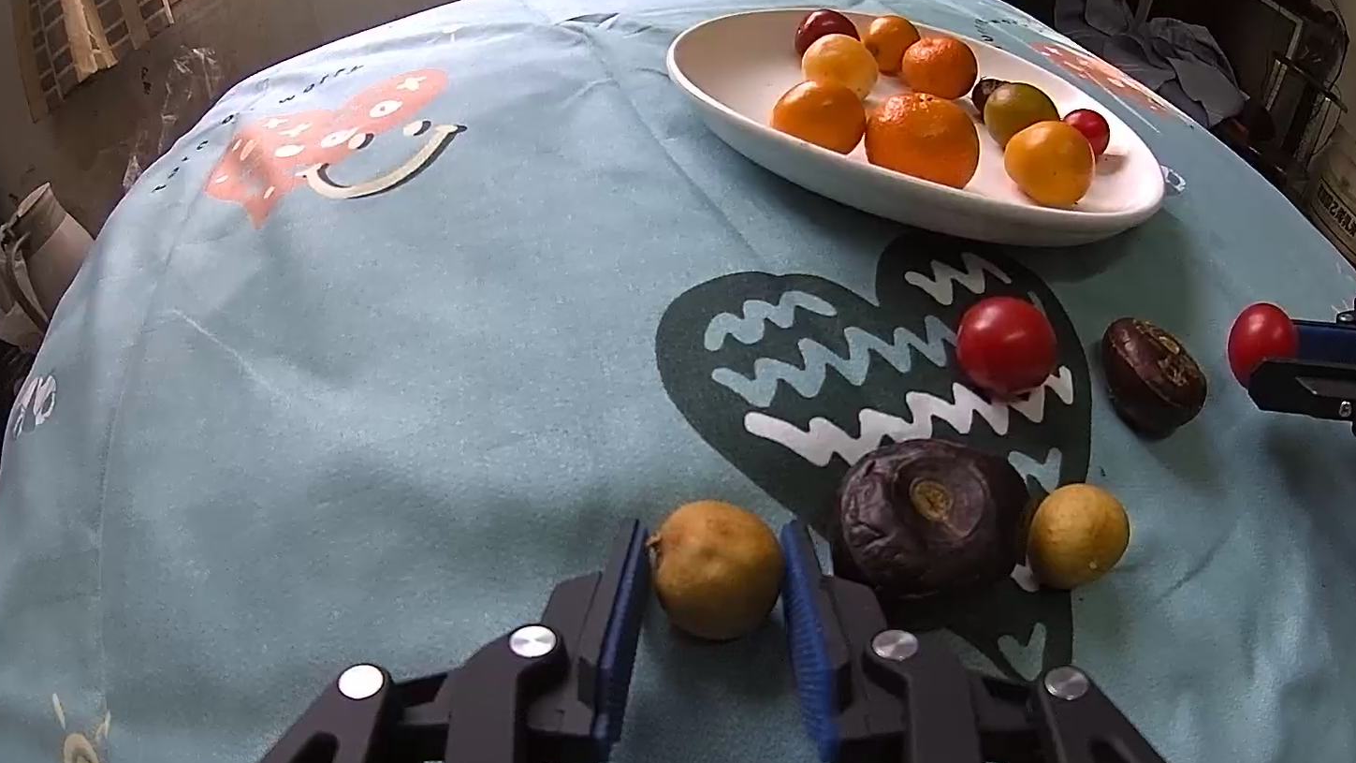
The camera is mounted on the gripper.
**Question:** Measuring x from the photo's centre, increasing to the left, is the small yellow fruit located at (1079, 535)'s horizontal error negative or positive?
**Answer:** negative

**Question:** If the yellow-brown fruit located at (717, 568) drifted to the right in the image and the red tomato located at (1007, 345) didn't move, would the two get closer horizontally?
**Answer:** yes

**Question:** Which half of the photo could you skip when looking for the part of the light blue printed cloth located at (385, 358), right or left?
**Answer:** right

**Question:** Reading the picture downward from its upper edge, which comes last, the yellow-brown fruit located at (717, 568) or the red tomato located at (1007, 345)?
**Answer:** the yellow-brown fruit

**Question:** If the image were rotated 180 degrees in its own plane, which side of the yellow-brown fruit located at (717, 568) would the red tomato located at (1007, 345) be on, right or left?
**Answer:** left

